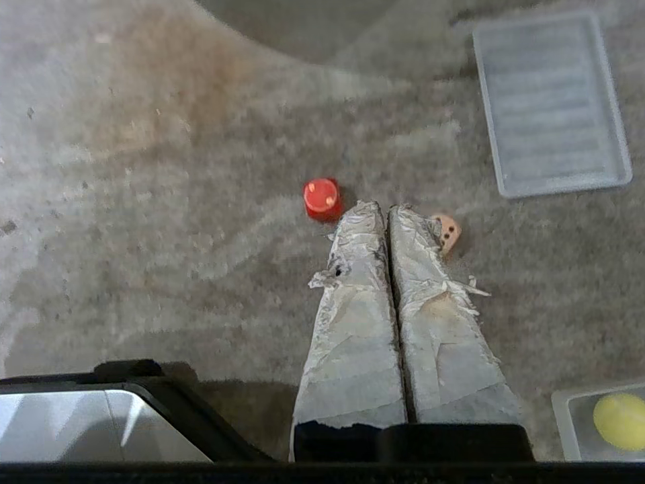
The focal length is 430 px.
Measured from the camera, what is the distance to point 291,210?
2.160ft

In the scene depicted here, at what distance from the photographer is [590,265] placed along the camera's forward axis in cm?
58.4

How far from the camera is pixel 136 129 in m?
0.719

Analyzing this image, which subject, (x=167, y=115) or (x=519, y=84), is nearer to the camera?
(x=519, y=84)

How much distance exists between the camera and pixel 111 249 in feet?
2.264

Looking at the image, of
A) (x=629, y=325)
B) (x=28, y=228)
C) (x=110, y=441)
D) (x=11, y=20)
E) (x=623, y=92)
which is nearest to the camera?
(x=110, y=441)

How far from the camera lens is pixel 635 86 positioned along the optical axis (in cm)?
61.6

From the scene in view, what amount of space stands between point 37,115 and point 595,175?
89.5cm

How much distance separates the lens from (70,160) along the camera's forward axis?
0.727 meters

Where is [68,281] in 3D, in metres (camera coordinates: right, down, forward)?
(-0.395, 0.063, 0.691)

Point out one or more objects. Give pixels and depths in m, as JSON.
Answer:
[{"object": "yellow-green ball", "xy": [626, 421], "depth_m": 0.493}]

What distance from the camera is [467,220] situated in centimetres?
61.7

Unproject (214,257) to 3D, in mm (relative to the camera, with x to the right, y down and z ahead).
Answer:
(-163, 23, 664)

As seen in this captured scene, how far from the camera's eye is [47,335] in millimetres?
683

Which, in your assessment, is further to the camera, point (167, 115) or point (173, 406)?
point (167, 115)

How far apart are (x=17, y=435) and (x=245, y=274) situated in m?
0.326

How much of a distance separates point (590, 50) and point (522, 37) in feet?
0.340

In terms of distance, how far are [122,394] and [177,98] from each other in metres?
0.501
